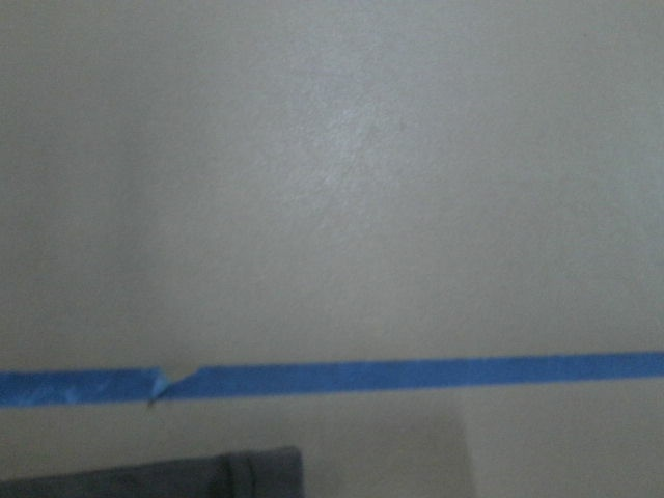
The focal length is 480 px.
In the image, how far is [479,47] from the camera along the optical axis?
9.08 inches

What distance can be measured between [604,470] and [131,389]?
0.172 m

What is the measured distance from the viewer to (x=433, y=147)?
0.677 ft

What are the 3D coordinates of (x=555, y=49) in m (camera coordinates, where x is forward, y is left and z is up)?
(0.242, -0.112, 0.100)

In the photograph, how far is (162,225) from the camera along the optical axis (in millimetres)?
170

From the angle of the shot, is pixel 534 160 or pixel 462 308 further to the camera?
pixel 534 160

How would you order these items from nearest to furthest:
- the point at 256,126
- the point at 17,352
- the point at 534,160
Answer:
the point at 17,352
the point at 256,126
the point at 534,160

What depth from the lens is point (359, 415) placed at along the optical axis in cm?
16.5

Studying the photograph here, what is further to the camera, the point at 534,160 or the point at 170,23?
the point at 534,160

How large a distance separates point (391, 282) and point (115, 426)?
0.344 feet

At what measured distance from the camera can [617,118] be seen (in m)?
0.237

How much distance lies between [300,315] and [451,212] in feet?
0.254

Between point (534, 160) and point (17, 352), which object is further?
point (534, 160)

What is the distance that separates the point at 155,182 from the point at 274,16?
0.093 metres

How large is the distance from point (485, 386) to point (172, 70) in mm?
172

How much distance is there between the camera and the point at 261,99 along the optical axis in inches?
7.68

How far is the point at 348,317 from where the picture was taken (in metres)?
0.175

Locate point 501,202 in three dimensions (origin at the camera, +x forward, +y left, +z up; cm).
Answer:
(20.6, -7.2, 1.9)

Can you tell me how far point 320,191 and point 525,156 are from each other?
9.8 centimetres

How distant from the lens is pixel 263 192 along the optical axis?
18.3 centimetres

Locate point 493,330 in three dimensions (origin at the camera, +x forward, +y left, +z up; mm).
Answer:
(186, -62, -32)

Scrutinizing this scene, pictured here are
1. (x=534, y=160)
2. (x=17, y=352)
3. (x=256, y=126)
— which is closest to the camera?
(x=17, y=352)

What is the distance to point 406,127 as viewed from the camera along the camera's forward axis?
20.7 centimetres
